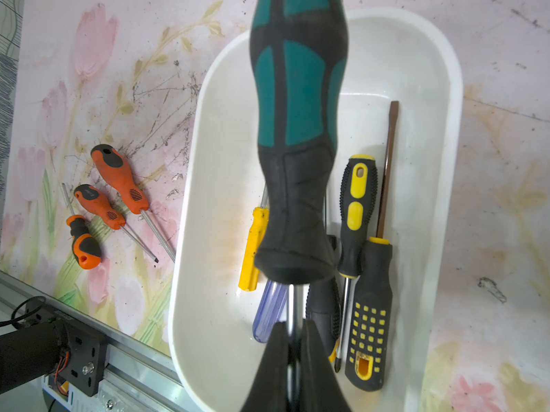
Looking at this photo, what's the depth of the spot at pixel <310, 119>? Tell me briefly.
Close to 6.8 cm.
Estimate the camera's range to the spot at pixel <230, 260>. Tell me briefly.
About 22.2 cm.
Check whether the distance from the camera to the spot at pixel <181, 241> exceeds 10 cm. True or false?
true
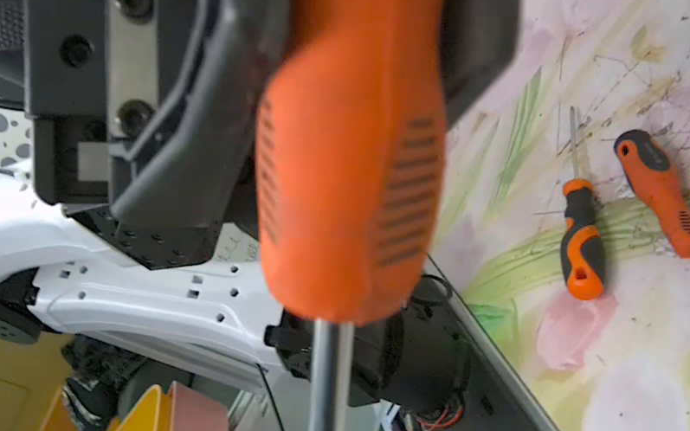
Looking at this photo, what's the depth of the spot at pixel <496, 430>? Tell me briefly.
Close to 40.3 cm.
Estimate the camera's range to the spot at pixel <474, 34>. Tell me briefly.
About 6.4 cm.
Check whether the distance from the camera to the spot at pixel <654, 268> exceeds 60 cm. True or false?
false
